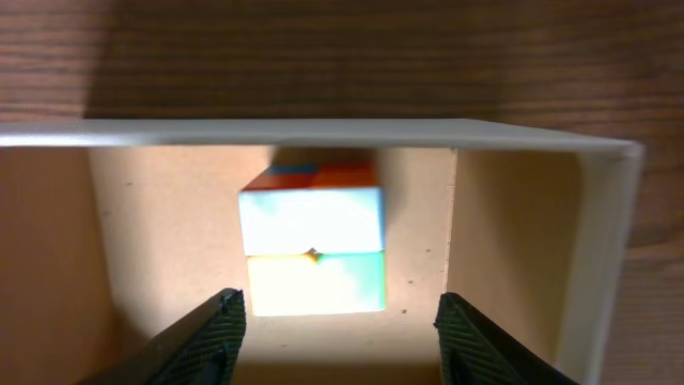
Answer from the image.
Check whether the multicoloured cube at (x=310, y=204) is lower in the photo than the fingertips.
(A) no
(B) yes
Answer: (A) no
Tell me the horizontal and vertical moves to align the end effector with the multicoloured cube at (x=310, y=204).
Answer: 1.0 centimetres to the left, 1.7 centimetres up
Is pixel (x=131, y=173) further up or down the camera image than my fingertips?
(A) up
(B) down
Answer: (A) up
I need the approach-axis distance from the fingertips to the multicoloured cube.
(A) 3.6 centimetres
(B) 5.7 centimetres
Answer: (A) 3.6 centimetres
